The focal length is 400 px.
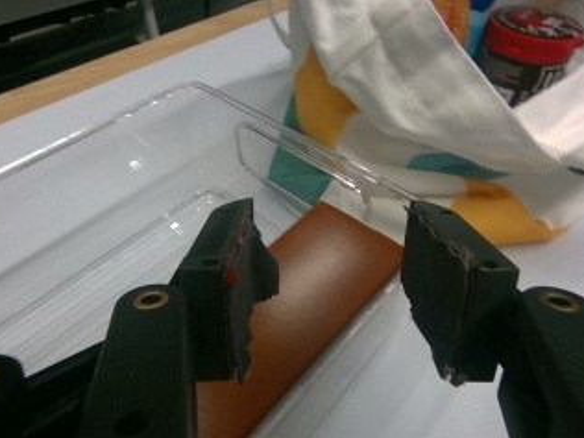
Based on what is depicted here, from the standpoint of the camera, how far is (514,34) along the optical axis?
271 millimetres

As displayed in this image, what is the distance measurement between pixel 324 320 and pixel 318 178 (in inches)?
4.56

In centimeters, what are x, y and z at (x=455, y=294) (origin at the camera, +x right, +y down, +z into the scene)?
(3.1, 1.5, 7.7)

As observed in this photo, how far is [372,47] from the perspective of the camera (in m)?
0.170

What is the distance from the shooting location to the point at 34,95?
39.1 cm

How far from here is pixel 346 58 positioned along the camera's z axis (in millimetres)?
174

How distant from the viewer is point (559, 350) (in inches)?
2.25

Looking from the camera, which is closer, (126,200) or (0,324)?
(0,324)

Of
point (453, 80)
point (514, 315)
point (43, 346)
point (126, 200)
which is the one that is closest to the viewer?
point (514, 315)

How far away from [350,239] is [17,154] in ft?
0.884

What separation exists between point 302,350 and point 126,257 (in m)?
0.144

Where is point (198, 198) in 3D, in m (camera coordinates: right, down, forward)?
(-0.062, -0.014, 0.268)

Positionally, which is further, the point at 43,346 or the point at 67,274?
the point at 67,274

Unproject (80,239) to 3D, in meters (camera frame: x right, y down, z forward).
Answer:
(-0.129, 0.012, 0.244)

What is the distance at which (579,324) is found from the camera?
0.062 m

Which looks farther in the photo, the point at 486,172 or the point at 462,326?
the point at 486,172

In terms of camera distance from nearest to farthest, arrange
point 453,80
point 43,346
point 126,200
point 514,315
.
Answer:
point 514,315 → point 453,80 → point 43,346 → point 126,200

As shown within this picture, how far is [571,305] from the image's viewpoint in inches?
2.63

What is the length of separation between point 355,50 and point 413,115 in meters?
0.037

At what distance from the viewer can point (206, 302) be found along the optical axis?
0.073 meters

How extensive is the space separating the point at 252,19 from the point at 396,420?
493 mm

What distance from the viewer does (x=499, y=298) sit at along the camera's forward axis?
7.2 cm

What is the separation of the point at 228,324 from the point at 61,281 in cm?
19.0
